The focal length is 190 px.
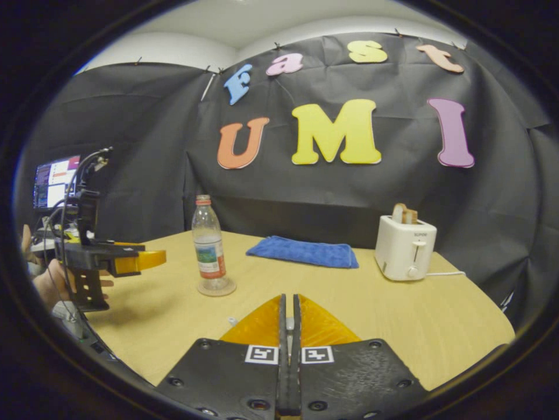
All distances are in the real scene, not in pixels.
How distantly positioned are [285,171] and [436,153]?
0.627 m

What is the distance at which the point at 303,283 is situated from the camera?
0.433m

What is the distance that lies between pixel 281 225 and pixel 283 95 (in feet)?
2.497

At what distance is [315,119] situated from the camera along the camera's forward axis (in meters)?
0.738

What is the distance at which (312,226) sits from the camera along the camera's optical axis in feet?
2.592

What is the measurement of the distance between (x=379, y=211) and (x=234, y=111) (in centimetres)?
103.6

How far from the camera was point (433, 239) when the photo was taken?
353 mm

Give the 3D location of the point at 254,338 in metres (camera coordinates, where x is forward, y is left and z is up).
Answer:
(0.077, 0.014, -0.074)

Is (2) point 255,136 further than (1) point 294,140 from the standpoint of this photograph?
Yes

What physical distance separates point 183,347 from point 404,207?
0.627 m

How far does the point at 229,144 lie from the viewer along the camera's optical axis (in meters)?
1.039

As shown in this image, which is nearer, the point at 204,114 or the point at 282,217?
the point at 282,217

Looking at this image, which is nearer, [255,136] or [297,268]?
[297,268]

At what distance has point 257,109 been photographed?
935mm

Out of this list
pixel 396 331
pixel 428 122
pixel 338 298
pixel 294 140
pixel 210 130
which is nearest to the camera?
pixel 396 331

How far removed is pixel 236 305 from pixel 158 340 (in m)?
0.182

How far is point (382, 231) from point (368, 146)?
0.353 meters

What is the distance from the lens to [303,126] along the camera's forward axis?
30.49 inches

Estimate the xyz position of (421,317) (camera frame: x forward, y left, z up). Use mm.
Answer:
(229, -268, -222)

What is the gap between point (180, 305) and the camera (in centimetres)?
29.9

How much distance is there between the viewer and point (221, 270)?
0.375m

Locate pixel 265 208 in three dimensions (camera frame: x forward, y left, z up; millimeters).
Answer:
(902, 66, 10)

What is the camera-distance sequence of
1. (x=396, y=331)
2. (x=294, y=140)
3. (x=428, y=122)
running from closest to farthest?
(x=396, y=331) → (x=428, y=122) → (x=294, y=140)
